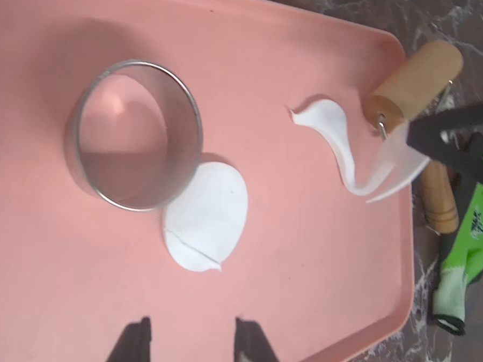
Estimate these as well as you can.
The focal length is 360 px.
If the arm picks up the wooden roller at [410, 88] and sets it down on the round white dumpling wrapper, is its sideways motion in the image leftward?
yes
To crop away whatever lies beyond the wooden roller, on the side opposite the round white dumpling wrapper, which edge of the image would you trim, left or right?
right
